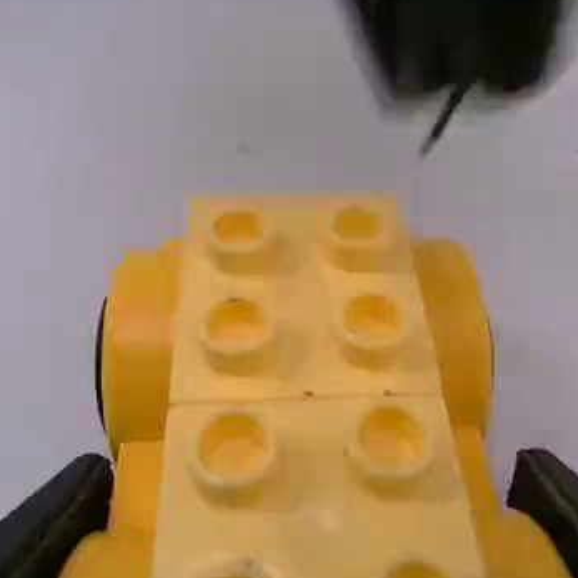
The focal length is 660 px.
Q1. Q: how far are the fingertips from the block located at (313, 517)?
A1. 33 mm

